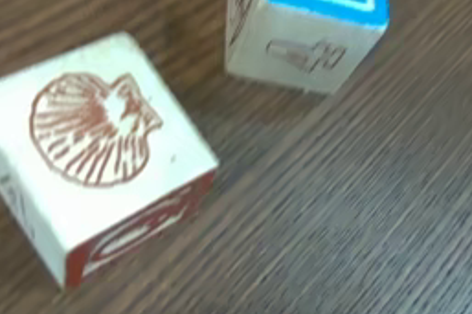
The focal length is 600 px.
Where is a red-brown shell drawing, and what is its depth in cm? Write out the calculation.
Position in the image: (92, 118)
Edges: (32, 130), (155, 130)
Span in pixels = 155 - 32 = 123 px
Real span: about 1.9 cm
Distance from the camera = focal length * real span / span in pixels = 600 * 1.9 / 123 = 9.3 cm
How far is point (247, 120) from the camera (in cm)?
14.4
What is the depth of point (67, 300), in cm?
11.4
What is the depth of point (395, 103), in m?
0.164
